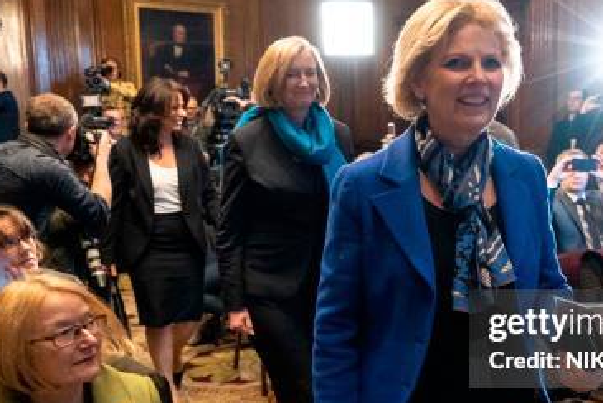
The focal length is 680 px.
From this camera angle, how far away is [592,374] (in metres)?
1.33

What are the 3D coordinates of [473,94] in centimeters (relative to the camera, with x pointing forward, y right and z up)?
(122, 31, 19)

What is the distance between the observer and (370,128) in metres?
10.3

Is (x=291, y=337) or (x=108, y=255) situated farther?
(x=108, y=255)

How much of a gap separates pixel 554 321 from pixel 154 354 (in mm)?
2066

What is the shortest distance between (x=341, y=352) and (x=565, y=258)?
1.78 metres

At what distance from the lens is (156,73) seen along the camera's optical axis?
9124 mm

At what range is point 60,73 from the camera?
8664mm

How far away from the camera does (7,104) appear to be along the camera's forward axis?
7.74 m

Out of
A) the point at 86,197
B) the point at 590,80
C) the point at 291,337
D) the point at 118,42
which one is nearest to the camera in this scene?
the point at 291,337

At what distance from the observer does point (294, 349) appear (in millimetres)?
2118

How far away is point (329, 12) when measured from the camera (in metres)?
9.85

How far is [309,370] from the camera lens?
2.10 meters

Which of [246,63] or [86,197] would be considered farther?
[246,63]

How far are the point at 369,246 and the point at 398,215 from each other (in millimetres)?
83

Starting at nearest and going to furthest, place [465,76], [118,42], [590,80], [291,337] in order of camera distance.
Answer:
[465,76] < [291,337] < [590,80] < [118,42]

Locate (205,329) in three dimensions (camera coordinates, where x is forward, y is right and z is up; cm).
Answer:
(477, -65, -89)

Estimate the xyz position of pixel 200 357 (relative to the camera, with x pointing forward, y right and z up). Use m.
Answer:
(4.43, -0.64, -1.00)

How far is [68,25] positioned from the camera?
8674 mm

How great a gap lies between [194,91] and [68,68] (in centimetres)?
155

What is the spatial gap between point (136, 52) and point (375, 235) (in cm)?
830

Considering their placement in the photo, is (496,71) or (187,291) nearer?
(496,71)

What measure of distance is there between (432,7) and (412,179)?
316mm
